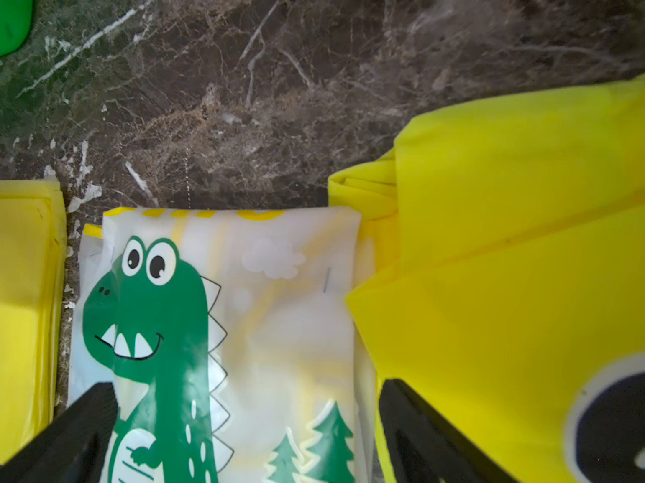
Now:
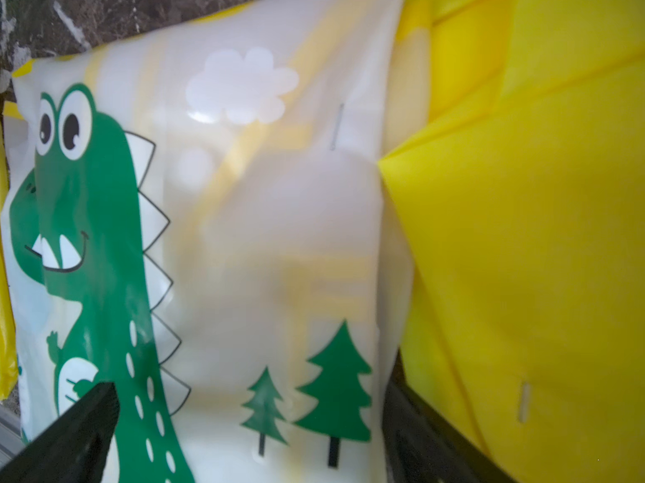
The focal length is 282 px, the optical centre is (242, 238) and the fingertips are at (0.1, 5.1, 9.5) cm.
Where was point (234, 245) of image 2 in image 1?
[264, 347]
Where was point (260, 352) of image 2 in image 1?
[282, 423]
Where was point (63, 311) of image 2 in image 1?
[130, 390]
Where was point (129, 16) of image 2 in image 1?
[182, 180]
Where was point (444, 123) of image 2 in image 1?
[383, 274]
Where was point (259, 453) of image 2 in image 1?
out of view
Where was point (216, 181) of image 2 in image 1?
[256, 310]
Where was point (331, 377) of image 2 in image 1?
[328, 440]
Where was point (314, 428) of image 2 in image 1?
[318, 477]
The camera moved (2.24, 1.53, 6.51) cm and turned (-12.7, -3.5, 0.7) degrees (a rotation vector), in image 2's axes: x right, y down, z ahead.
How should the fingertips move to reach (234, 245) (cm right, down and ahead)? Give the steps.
Match in image 1: (264, 347)
Lens distortion: small
Corrected for the turn = (264, 347) rotated by (12.7, 3.5, -0.7) degrees = (281, 280)
Shift in x = 281 − 234 = 47 px
Pixels from centre = 281 − 242 = 39 px
Depth = (focal length × move right − pixels from centre × move ahead) ÷ shift = (282 × 2.24 − 39 × 6.51) ÷ 47 = (631.68 − 253.89) ÷ 47 = 377.79 ÷ 47 = 8.0 cm
Right of the camera = (x − centre x) × depth ÷ focal length = (234 − 242) × 8.0 ÷ 282 = -0.2 cm
Down from the camera = (y − centre y) × depth ÷ focal length = (245 − 238) × 8.0 ÷ 282 = 0.2 cm
From the fingertips = (right, down, depth) − fingertips = (-0.2, 0.2, 8.0) − (0.1, 5.1, 9.5) = (-0.3, -4.9, -1.5) cm
Between the fingers? no
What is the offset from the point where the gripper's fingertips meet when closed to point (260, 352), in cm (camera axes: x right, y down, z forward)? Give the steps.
Match in image 1: (282, 423)
Lens distortion: small
Corrected for the turn = (282, 423) rotated by (12.7, 3.5, -0.7) degrees = (296, 345)
Shift in x = 296 − 260 = 36 px
Pixels from centre = 296 − 242 = 54 px
Depth = (focal length × move right − pixels from centre × move ahead) ÷ shift = (282 × 2.24 − 54 × 6.51) ÷ 36 = (631.68 − 351.54) ÷ 36 = 280.14 ÷ 36 = 7.8 cm
Right of the camera ≈ 0.5 cm
Down from the camera ≈ 2.9 cm
From the fingertips = (right, down, depth) − fingertips = (0.5, 2.9, 7.8) − (0.1, 5.1, 9.5) = (0.4, -2.2, -1.7) cm
Between the fingers? no
